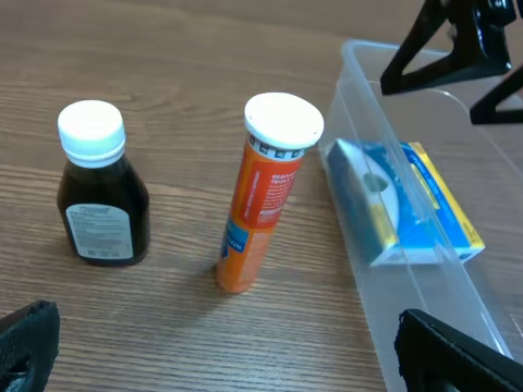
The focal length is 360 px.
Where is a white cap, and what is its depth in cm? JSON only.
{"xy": [90, 124], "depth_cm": 16.5}
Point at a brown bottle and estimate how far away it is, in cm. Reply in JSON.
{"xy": [102, 194], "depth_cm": 18.6}
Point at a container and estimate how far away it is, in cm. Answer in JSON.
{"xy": [500, 294], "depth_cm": 26.8}
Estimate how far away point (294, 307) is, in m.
0.237
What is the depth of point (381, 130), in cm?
22.2
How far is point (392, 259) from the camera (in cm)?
22.4
